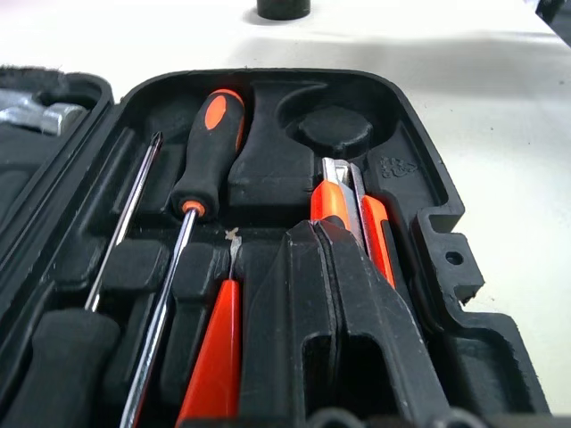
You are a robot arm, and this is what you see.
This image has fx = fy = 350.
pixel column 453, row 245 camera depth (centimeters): 10.8
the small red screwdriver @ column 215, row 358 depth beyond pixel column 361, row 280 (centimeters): 2.7
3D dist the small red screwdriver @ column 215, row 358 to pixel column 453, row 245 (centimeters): 7.8
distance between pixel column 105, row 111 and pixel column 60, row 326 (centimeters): 11.5
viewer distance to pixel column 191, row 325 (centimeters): 10.2
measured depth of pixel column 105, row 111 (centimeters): 17.1
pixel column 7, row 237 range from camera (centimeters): 11.5
